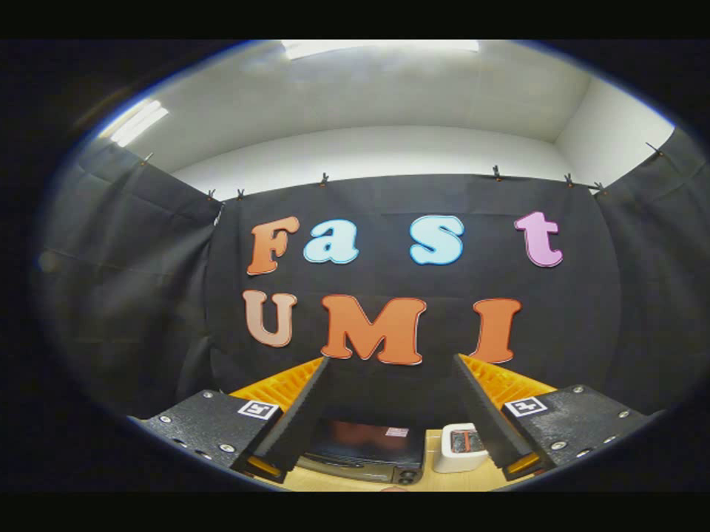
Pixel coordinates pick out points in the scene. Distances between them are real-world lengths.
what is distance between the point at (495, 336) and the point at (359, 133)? roughly 235.0 cm
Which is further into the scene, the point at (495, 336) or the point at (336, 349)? the point at (336, 349)
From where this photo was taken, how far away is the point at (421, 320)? roughly 78.0 cm
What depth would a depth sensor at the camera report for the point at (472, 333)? roughly 72.9 cm
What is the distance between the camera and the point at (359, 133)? roughly 210.9 cm
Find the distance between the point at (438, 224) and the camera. roughly 86.6 cm
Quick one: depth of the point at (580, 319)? roughly 61.9 cm
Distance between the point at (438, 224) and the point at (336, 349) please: roughly 65.7 cm
